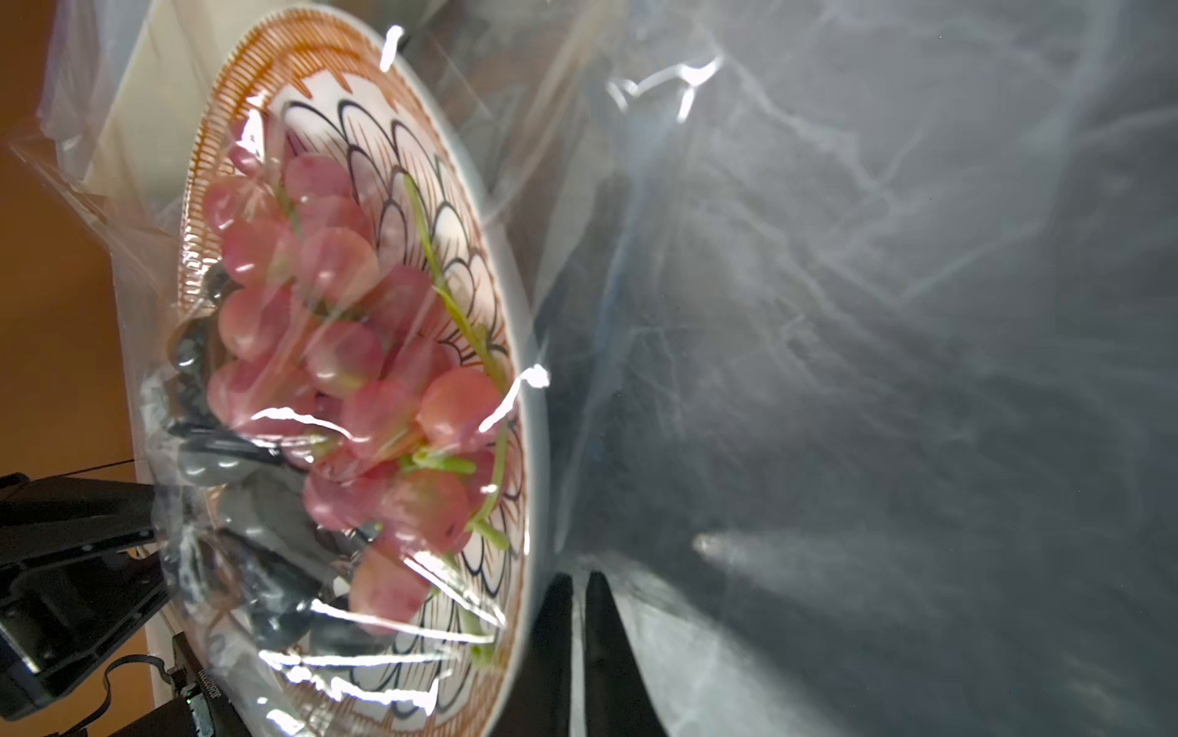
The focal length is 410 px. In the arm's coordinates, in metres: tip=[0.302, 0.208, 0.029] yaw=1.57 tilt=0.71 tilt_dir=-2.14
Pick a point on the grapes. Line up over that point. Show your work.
Grapes: pixel (356, 356)
Going straight down, the gripper lands at: (619, 557)
Error right in the picture ≈ -0.050 m
Error up in the picture ≈ 0.050 m
Picture right, in the arm's axes = (cos(yaw), sin(yaw)) = (cos(1.57), sin(1.57)) = (0.001, 1.000)
Picture up, in the arm's axes = (-sin(yaw), cos(yaw)) = (-1.000, 0.001)
Move = error right * picture right + error up * picture up = -0.050 * (0.001, 1.000) + 0.050 * (-1.000, 0.001) = (-0.050, -0.050) m
New position = tip + move = (0.302, 0.208) + (-0.050, -0.050) = (0.252, 0.158) m
Distance to move = sqrt((-0.050)^2 + (-0.050)^2) = 0.071 m
Lined up before the move (within 0.02 m)? 0.071 >= 0.02, so no
